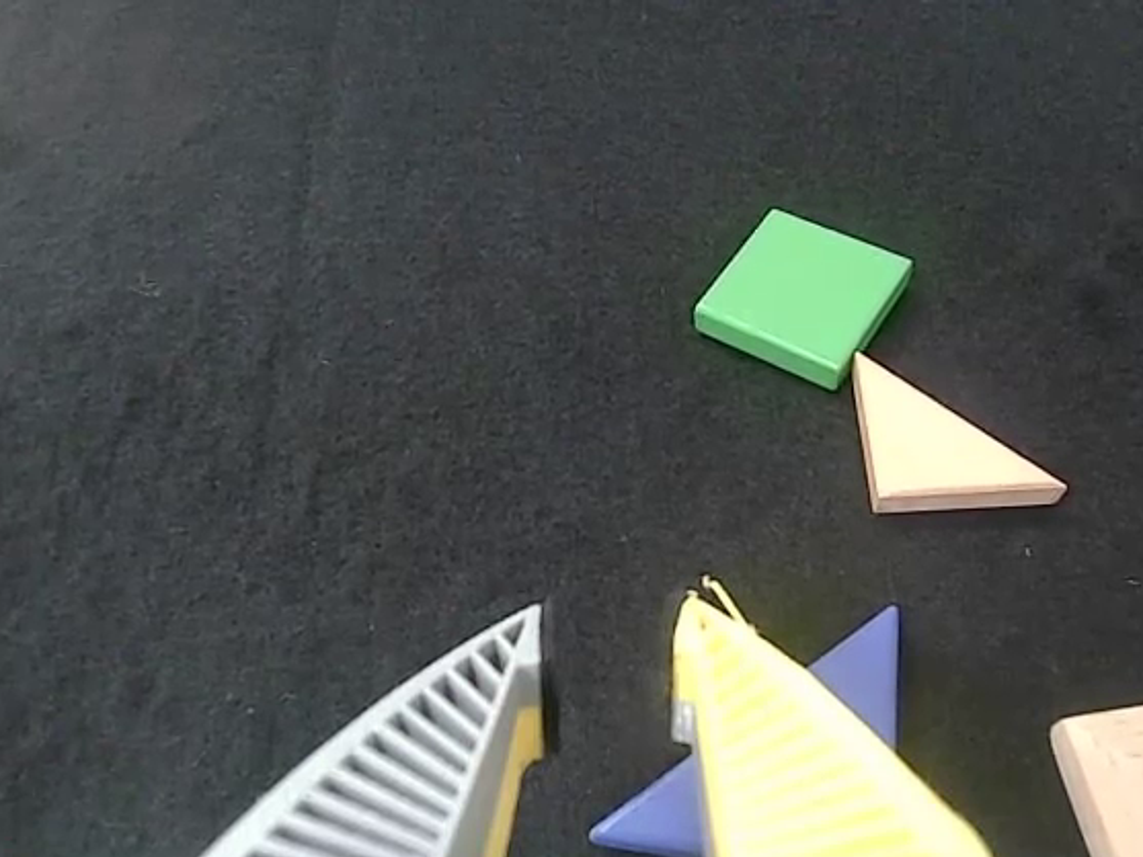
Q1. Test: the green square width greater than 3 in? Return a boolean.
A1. False

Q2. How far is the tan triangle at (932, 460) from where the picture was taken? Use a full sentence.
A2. From the lens, the tan triangle at (932, 460) is about 7.1 in away.

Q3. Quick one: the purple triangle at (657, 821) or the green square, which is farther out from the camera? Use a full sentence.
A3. Comparing the green square with the purple triangle at (657, 821), the object at greater depth is the green square.

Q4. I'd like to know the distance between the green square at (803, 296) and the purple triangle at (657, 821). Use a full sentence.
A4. The 3D distance between the green square at (803, 296) and the purple triangle at (657, 821) comes to 4.5 in.

